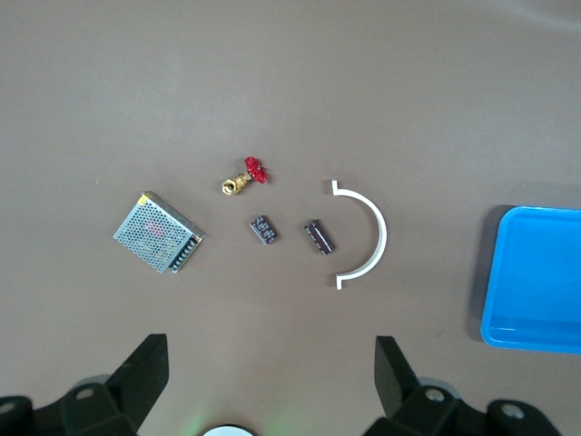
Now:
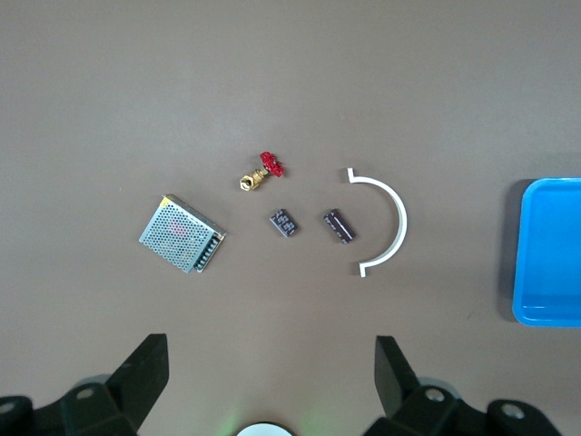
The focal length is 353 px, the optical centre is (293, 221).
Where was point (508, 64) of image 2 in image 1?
[498, 90]
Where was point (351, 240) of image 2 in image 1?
[330, 252]
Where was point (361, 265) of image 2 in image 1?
[338, 277]
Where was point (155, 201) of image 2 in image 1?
[133, 197]
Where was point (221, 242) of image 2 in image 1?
[198, 244]
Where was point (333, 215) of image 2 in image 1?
[314, 226]
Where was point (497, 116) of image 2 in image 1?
[482, 141]
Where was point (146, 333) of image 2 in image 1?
[115, 331]
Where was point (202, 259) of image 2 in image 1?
[178, 260]
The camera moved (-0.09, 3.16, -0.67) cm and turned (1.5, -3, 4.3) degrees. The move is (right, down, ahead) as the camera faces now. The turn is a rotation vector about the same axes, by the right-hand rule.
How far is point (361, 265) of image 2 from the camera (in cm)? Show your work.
Same point in image 1: (338, 277)
Lens distortion: small
With the camera's turn undone = (338, 277) rotated by (-1.5, 3, -4.3) degrees = (362, 283)
Shift in y = 283 - 265 = 18 px
Pixels from centre = 283 - 221 = 62 px
Depth = (focal length × move down - pixels from centre × move ahead) / shift = (353 × 3.16 - 62 × (-0.67)) / 18 = (1115.48 - (-41.54)) / 18 = 1157.02 / 18 = 64.3 cm
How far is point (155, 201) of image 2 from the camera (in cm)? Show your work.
Same point in image 1: (133, 197)
Lens distortion: small
With the camera's turn undone = (133, 197) rotated by (-1.5, 3, -4.3) degrees = (154, 218)
Shift in y = 218 - 201 = 17 px
Pixels from centre = 218 - 221 = -3 px
Depth = (focal length × move down - pixels from centre × move ahead) / shift = (353 × 3.16 - (-3) × (-0.67)) / 17 = (1115.48 - 2.01) / 17 = 1113.47 / 17 = 65.5 cm
